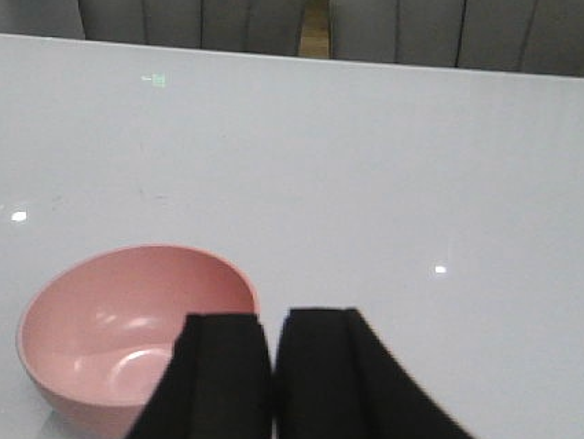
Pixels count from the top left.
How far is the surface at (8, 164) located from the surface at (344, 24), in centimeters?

72.4

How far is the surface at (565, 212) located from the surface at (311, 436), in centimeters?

55.2

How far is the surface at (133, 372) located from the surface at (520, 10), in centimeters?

102.6

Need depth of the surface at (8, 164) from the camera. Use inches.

25.4

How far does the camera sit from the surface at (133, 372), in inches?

16.3

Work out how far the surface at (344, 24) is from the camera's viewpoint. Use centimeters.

119.5

